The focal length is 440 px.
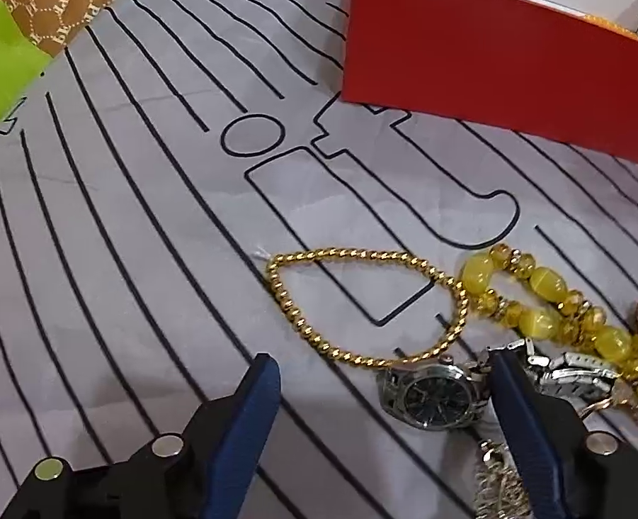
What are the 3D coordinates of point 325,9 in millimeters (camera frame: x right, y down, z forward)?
(0, -145, 225)

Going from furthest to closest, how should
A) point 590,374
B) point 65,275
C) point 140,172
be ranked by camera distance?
1. point 140,172
2. point 65,275
3. point 590,374

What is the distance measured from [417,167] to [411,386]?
0.088 m

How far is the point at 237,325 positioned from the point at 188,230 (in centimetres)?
3.9

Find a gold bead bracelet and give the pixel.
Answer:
(360, 305)

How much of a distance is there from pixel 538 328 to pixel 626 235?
0.070 meters

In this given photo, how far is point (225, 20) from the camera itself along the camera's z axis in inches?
8.50

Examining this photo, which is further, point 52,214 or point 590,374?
point 52,214

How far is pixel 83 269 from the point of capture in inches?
5.47

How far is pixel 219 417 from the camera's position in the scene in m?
0.090

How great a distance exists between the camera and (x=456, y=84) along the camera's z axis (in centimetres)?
16.3

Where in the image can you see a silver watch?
(438, 393)

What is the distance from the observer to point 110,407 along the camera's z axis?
118mm

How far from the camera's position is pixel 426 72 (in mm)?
161

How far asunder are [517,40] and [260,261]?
0.408ft

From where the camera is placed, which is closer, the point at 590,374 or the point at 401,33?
the point at 590,374

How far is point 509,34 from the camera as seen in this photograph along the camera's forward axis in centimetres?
13.5

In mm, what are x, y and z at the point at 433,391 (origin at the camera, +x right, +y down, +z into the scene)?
(31, 36, 113)

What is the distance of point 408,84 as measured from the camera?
0.552 feet

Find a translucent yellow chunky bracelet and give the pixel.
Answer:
(564, 322)
